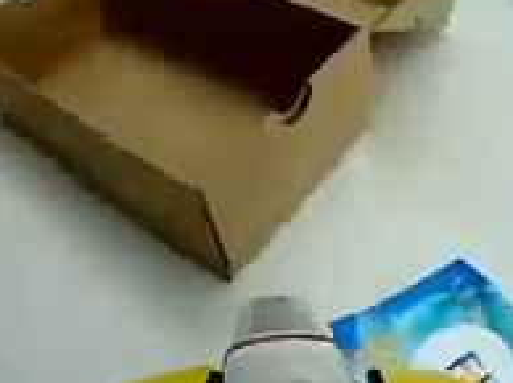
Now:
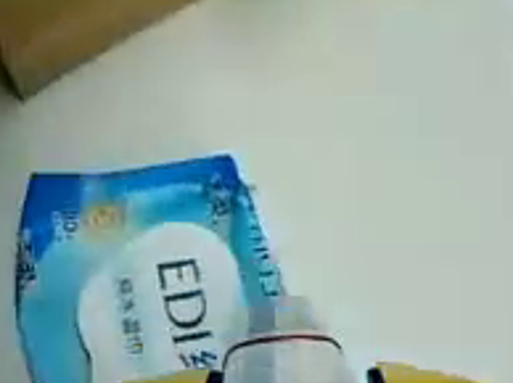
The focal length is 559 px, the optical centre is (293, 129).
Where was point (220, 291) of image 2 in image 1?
[504, 368]
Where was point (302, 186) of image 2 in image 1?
[510, 267]
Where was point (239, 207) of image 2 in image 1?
[488, 296]
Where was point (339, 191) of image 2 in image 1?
out of view
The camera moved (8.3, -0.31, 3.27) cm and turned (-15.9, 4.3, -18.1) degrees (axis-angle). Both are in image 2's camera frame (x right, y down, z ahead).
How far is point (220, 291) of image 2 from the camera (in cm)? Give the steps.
Match in image 1: (504, 368)
Lens distortion: too large to triangulate
Depth: about 23.1 cm
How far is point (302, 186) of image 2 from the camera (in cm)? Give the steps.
Match in image 1: (510, 267)
Lens distortion: too large to triangulate
Depth: about 30.3 cm
